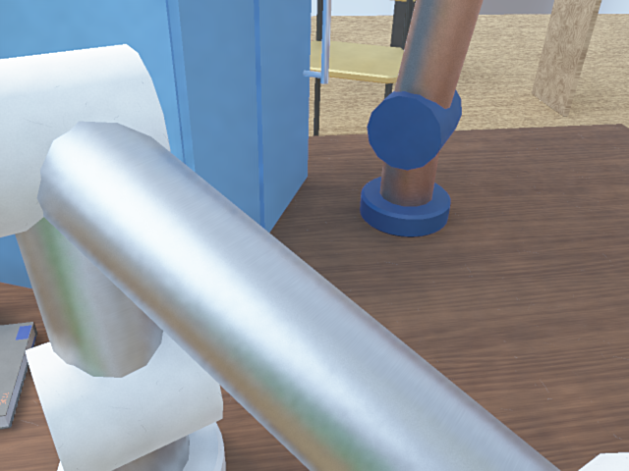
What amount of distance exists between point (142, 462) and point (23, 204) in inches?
7.77

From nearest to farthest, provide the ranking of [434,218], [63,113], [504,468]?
[504,468] → [63,113] → [434,218]

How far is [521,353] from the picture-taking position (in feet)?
1.92

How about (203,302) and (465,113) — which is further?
(465,113)

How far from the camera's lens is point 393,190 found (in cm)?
75.7

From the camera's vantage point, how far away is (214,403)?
1.238ft

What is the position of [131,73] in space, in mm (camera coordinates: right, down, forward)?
(-101, -90, 311)

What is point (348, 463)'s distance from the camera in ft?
0.75

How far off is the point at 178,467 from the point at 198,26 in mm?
350

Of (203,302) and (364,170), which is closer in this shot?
(203,302)

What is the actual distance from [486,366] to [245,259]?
1.281 feet

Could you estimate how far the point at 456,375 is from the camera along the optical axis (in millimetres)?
556

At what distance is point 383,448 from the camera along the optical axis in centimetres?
22.5

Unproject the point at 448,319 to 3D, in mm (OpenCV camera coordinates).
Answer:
(149, 94, 625)

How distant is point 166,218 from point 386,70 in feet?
6.61

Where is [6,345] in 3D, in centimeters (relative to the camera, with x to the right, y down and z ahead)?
(-30.1, 10.8, 54.9)

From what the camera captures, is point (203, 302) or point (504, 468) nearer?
point (504, 468)

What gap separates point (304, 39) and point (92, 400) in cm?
56.3

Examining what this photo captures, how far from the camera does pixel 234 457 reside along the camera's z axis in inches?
18.59

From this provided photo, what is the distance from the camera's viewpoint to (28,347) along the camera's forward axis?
1.837ft

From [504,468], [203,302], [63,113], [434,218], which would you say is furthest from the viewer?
[434,218]

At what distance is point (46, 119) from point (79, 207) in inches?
1.96

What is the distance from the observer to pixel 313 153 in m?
0.98
